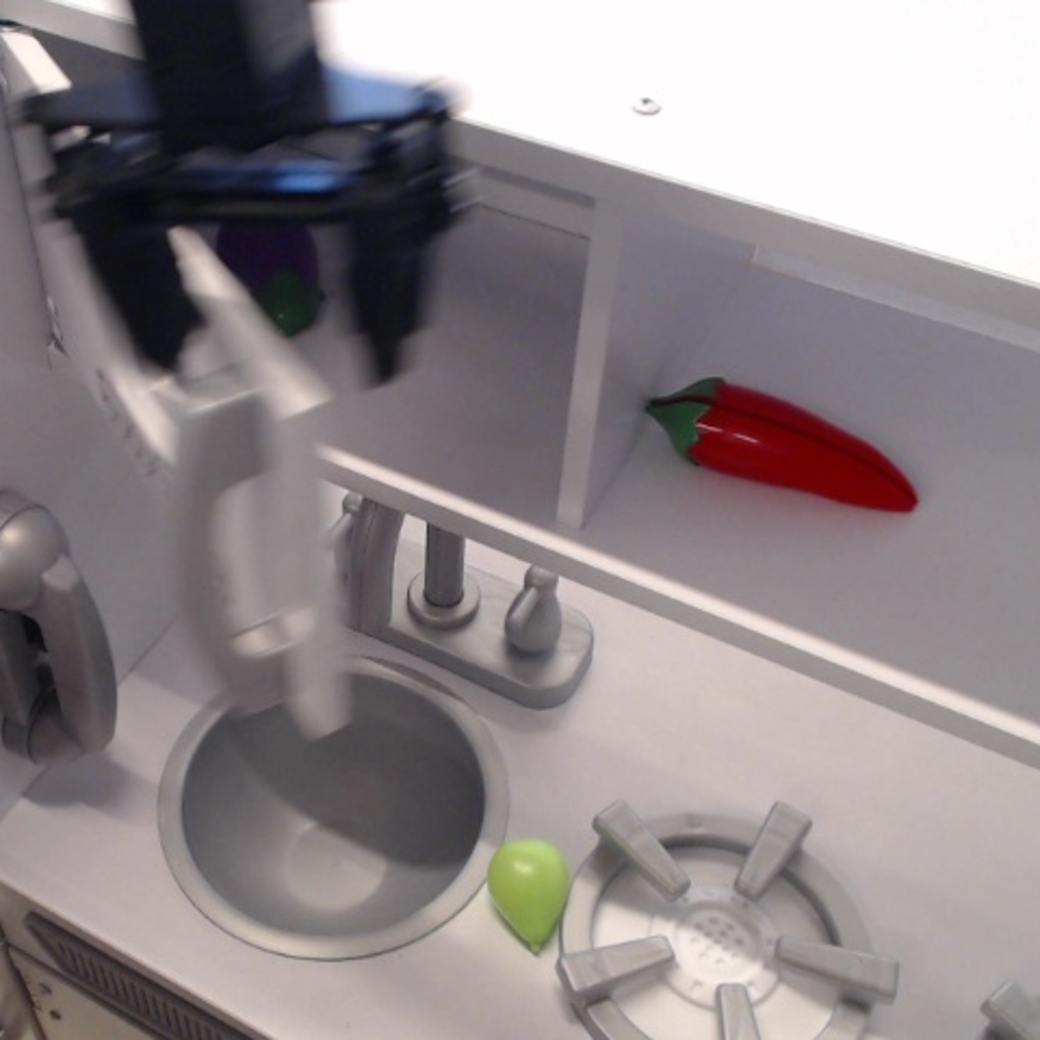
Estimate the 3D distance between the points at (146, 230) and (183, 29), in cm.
5.8
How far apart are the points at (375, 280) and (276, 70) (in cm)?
4.9
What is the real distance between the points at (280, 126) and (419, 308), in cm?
6.4
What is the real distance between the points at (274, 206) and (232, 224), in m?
0.012
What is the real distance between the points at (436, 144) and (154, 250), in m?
0.081
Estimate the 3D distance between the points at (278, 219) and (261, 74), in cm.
3.8
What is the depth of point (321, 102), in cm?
28.5
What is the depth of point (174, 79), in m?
0.277
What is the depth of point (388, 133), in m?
0.276
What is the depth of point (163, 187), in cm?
30.4
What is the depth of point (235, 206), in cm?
30.3
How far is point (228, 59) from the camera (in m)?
0.270
